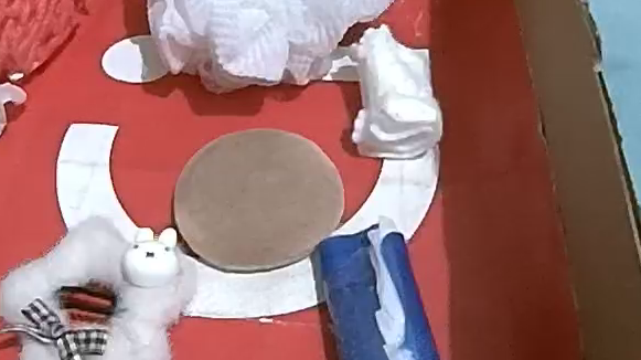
With the red plush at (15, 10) as the reference, the tan disc lies to the right in the picture.
Toward the red plush, the tan disc must move in the image in this vertical direction: up.
